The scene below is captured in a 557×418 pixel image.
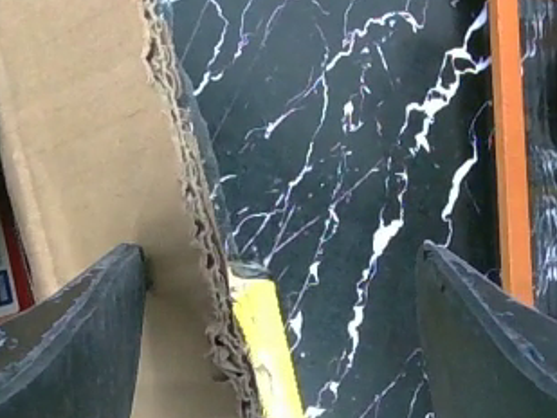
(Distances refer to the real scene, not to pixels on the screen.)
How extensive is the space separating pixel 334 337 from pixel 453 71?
20.0cm

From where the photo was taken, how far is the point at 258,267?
1.384ft

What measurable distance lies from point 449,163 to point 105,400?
0.39m

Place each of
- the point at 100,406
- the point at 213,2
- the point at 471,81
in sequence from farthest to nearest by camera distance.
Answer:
the point at 471,81 > the point at 213,2 > the point at 100,406

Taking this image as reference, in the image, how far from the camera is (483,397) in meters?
0.10

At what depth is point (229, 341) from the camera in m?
0.15

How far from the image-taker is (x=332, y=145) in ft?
1.46

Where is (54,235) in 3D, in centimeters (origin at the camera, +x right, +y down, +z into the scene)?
(-5.4, 0.6, 17.2)

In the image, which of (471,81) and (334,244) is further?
(471,81)

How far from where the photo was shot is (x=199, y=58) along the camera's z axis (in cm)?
41.8

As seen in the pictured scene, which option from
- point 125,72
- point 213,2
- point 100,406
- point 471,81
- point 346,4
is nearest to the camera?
point 100,406

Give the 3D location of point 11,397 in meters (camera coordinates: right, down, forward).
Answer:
(-0.029, 0.020, 0.077)

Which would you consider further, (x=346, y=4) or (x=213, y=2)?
(x=346, y=4)

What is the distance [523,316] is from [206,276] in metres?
0.07

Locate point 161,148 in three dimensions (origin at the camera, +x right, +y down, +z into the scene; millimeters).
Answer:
(-25, -13, 153)

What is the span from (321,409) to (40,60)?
0.32 metres

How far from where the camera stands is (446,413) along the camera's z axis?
0.404 ft

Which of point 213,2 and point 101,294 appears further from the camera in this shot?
point 213,2

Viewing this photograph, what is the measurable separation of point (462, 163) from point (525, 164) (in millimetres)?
41

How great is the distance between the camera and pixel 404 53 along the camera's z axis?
469mm

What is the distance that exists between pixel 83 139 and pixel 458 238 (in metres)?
0.35

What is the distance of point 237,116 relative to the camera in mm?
424

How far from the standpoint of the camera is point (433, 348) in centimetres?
13.2
